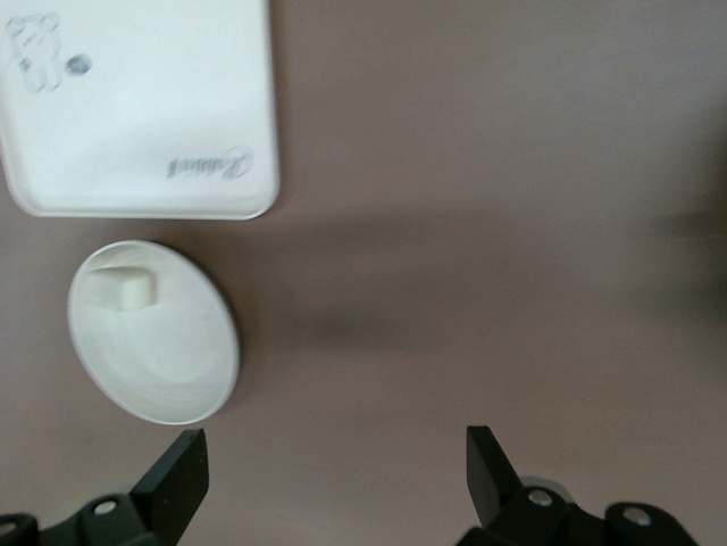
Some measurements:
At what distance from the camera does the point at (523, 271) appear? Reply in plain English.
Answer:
I'd say 34.3 centimetres.
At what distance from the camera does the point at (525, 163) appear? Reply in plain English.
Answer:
I'd say 32.2 centimetres.
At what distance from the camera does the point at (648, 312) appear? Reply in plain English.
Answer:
I'd say 32.6 centimetres.
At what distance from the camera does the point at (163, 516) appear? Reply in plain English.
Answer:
I'd say 11.7 centimetres.
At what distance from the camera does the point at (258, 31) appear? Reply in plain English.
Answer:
I'd say 34.3 centimetres.
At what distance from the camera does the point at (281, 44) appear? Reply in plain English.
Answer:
I'd say 34.7 centimetres.
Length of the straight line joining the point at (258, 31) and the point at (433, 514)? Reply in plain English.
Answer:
Around 45.9 centimetres, point to point.
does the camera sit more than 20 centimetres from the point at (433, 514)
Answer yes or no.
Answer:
Yes
